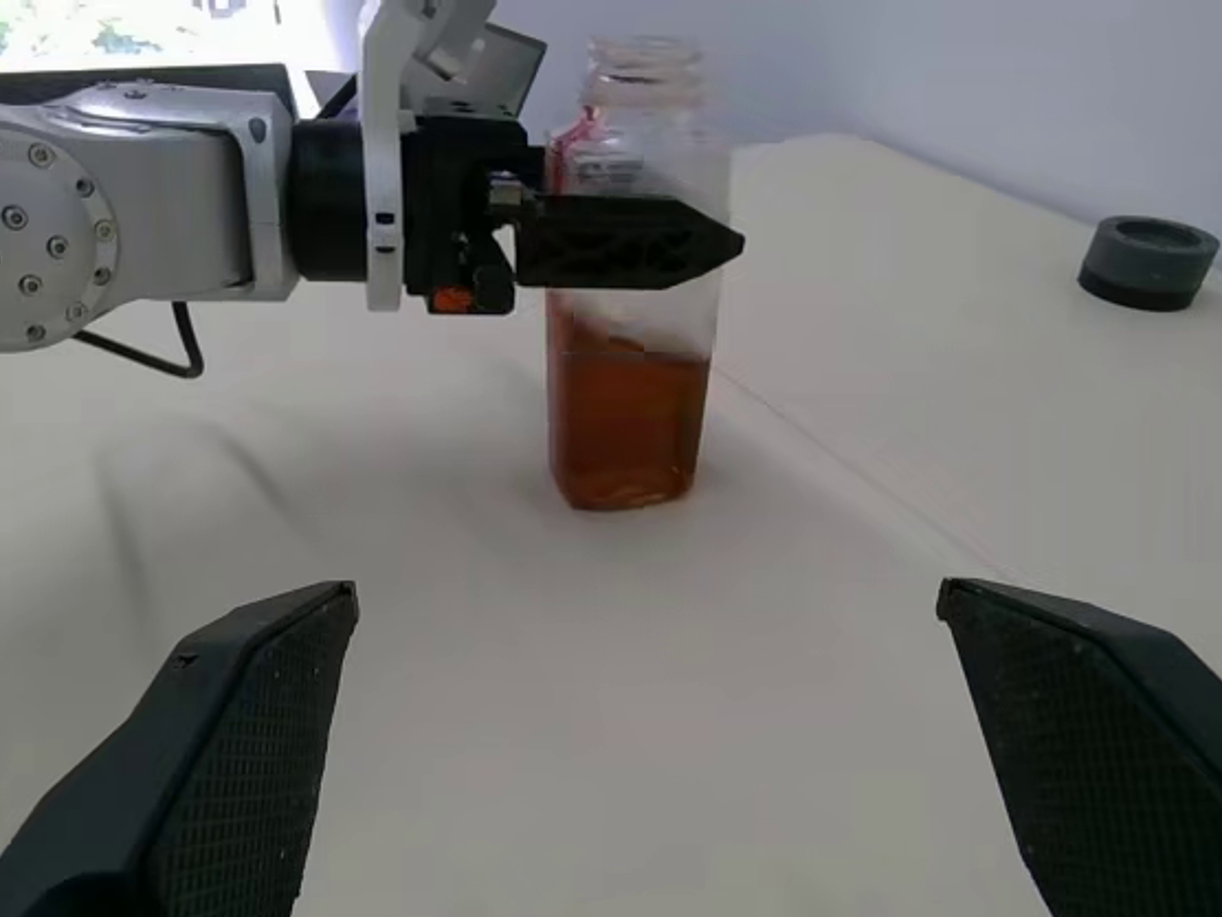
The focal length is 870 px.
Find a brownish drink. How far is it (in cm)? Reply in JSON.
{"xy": [625, 401], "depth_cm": 31.6}
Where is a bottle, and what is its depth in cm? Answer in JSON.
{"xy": [629, 350], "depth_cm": 30.1}
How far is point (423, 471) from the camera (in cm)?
37.5
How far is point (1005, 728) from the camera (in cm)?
9.1
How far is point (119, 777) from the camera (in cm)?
6.2
